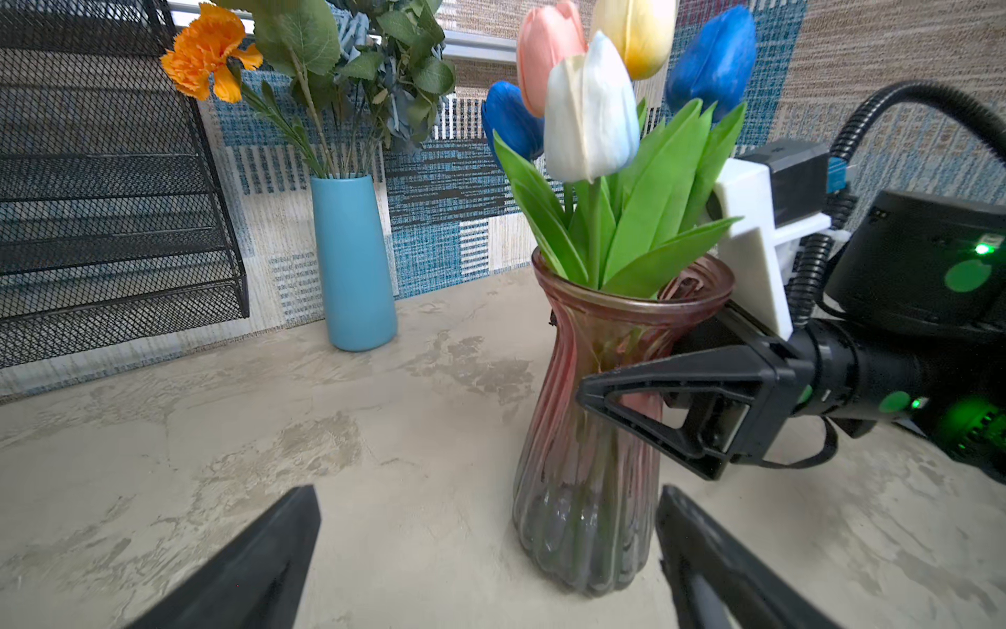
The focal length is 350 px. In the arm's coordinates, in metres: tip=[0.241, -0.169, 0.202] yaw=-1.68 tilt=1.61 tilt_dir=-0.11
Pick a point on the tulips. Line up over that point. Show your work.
Tulips: at (591, 108)
Going straight down, the gripper lands: below the picture
Gap right in the picture ≈ 0.038 m
Gap up in the picture ≈ 0.069 m
Picture right, in the arm's axes = (cos(yaw), sin(yaw)) = (cos(-1.68), sin(-1.68)) = (-0.109, -0.994)
Picture up, in the arm's axes = (-sin(yaw), cos(yaw)) = (0.994, -0.109)
Move = gap right × picture right + gap up × picture up = 0.038 × (-0.109, -0.994) + 0.069 × (0.994, -0.109) = (0.064, -0.045) m
Goal = tip + move = (0.241, -0.169) + (0.064, -0.045) = (0.305, -0.214) m
Distance to move = √(0.064² + (-0.045)²) = 0.078 m
Lined up before the move (within 0.02 m)? 0.078 ≥ 0.02, so no
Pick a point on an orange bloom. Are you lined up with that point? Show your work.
Orange bloom: at (207, 52)
Going straight down, the gripper lands: below the picture
Gap right in the picture ≈ -0.219 m
Gap up in the picture ≈ 0.276 m
Picture right, in the arm's axes = (cos(yaw), sin(yaw)) = (cos(-1.68), sin(-1.68)) = (-0.109, -0.994)
Picture up, in the arm's axes = (-sin(yaw), cos(yaw)) = (0.994, -0.109)
Move = gap right × picture right + gap up × picture up = -0.219 × (-0.109, -0.994) + 0.276 × (0.994, -0.109) = (0.298, 0.188) m
Goal = tip + move = (0.241, -0.169) + (0.298, 0.188) = (0.539, 0.019) m
Distance to move = √(0.298² + 0.188²) = 0.352 m
Lined up (within 0.02 m)? 0.352 ≥ 0.02, so no
